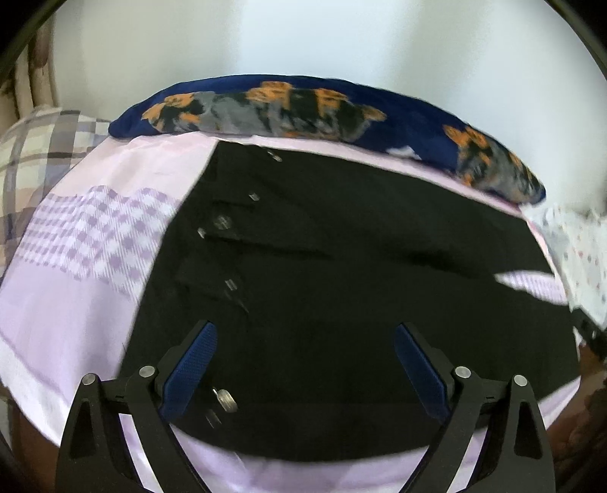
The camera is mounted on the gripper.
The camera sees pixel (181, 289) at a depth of 17.0 cm.
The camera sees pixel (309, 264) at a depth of 21.6 cm.
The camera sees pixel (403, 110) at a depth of 33.5 cm.
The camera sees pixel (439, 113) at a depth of 34.2 cm.
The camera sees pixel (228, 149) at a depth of 29.4 cm.
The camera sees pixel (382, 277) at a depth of 22.3 cm.
